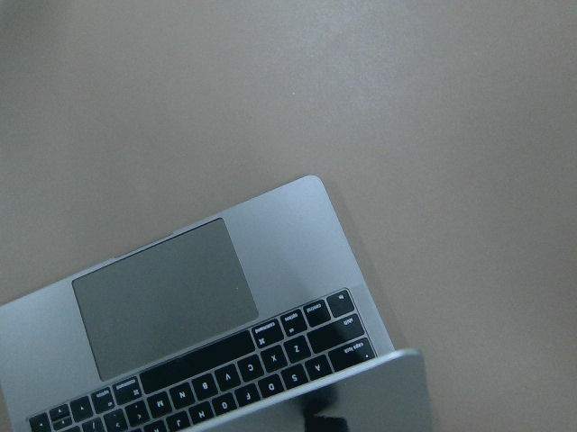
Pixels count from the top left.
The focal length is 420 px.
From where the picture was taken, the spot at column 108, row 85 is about 14.7 in away.
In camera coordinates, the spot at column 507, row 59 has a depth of 13.2 in.
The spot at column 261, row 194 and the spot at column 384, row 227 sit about 4.0 in from each other.
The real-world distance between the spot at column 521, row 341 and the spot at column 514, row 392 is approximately 1.5 in.
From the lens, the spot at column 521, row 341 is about 12.0 in away.
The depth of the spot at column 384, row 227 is 12.9 in.
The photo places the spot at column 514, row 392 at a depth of 11.8 in.
